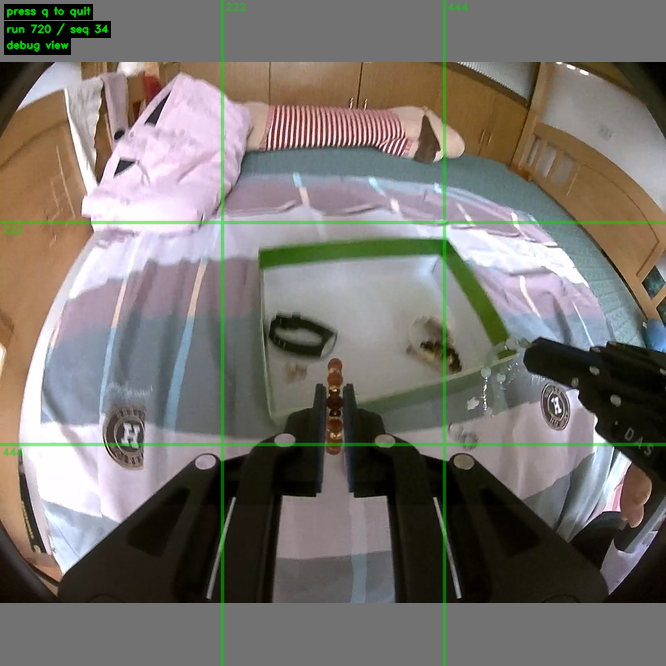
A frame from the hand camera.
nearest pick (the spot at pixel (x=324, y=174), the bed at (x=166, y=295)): bed at (x=166, y=295)
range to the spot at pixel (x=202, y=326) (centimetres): 31
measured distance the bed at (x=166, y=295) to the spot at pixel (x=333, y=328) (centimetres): 26
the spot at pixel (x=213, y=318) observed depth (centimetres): 32
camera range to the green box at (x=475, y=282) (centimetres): 31
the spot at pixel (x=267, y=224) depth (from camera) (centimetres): 45
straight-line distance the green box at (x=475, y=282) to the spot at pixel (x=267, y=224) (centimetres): 37
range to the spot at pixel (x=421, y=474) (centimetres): 6
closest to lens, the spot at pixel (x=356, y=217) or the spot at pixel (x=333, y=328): spot at pixel (x=333, y=328)
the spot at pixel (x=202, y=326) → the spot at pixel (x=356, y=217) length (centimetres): 35
